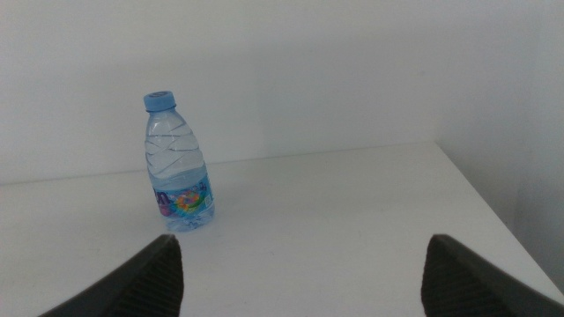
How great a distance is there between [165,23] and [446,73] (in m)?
0.414

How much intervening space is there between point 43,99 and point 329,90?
0.441 m

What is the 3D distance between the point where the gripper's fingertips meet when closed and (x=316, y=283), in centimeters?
27.3

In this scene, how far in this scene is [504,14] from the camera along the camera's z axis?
55.3 centimetres

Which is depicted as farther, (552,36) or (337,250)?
(552,36)

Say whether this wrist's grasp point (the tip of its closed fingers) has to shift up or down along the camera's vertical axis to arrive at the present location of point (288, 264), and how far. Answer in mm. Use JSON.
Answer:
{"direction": "down", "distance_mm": 77}

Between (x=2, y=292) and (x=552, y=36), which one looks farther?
(x=552, y=36)

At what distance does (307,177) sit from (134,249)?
0.248m

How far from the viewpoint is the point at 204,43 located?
57.9 centimetres

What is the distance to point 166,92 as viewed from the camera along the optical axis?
17.29 inches

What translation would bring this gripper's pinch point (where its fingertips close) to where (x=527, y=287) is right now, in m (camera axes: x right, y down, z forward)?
(0.047, -0.003, -0.032)

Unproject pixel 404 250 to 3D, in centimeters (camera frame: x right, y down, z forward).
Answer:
(12.4, 9.4, 40.7)

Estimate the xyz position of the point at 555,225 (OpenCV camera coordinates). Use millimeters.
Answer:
(383, 95, 559)

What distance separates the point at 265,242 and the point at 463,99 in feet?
1.258

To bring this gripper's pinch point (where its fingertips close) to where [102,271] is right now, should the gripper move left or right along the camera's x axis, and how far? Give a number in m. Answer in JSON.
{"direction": "left", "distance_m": 0.195}

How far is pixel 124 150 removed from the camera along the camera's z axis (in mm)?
655

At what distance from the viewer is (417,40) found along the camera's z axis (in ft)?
1.873

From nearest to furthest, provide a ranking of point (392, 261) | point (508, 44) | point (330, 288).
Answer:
1. point (330, 288)
2. point (392, 261)
3. point (508, 44)

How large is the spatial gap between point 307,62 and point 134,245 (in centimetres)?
34.2

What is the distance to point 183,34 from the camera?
57.4 cm

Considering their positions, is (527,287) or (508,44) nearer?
(527,287)

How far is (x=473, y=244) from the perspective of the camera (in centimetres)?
40.5

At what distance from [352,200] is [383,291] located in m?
0.158

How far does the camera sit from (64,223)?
0.516m

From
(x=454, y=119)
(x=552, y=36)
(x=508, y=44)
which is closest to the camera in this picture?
(x=552, y=36)

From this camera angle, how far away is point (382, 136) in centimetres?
63.7

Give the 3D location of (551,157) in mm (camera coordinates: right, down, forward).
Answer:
(376, -1, 559)
